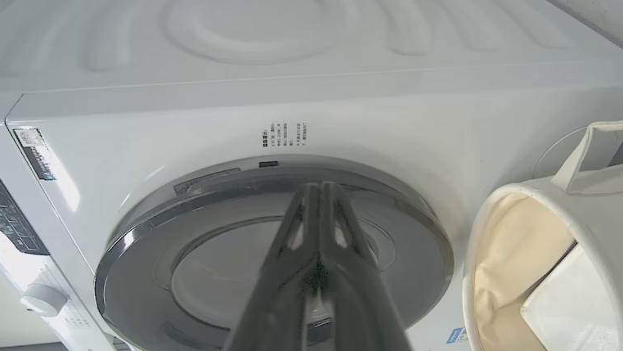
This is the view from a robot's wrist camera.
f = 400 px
Input: What is the true 3D distance from point (510, 305) to the door at (151, 253)?
Output: 51 centimetres
Input: What is the true 3D distance from point (482, 289) to point (124, 273)?
Output: 49 centimetres
Input: What is the true 3D distance from point (181, 348) to point (593, 14)?
Output: 82 centimetres
Input: What is the true 3D distance from point (239, 191) to point (390, 4)?
Output: 38 centimetres
Input: distance camera the door at (151, 253)
Output: 49 centimetres
Input: Between point (510, 305) and point (239, 191), which is nearer the lens?
Output: point (239, 191)
Input: Could you estimate how far point (482, 289) is from the camera?
Output: 60 centimetres
Input: Could you check which is nearer to the camera, point (124, 273) or point (181, 348)?
Output: point (124, 273)
